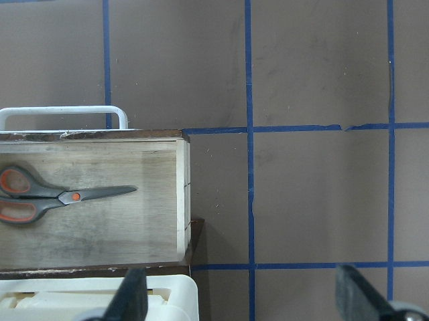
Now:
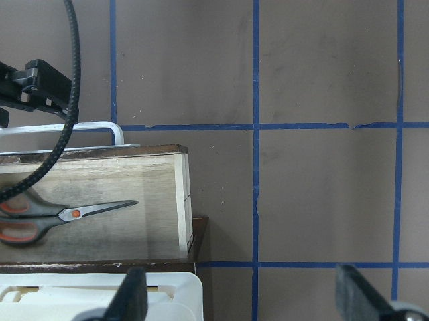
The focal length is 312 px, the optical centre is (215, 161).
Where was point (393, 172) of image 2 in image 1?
[386, 172]
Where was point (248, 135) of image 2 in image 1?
[242, 138]
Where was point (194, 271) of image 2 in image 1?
[189, 273]
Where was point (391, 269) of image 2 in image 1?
[386, 269]
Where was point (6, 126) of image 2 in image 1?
moved
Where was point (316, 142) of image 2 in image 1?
[310, 144]
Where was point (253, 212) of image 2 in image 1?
[248, 214]
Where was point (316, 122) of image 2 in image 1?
[309, 124]
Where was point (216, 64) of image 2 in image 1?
[209, 68]
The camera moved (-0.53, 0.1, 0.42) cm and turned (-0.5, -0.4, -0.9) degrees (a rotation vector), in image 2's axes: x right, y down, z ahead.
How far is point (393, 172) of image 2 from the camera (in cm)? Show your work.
In image 1: (386, 172)
Lens distortion: small
With the camera's turn undone = (386, 172) rotated by (0.5, 0.4, 0.9) degrees = (389, 172)
Parallax in x = 389 - 393 = -4 px, too small to triangulate
Depth ≈ 52.4 cm
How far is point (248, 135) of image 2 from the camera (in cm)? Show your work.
In image 1: (242, 138)
Lens distortion: small
With the camera's turn undone = (242, 138) rotated by (0.5, 0.4, 0.9) degrees = (245, 136)
Parallax in x = 245 - 248 = -3 px, too small to triangulate
Depth ≈ 53.0 cm
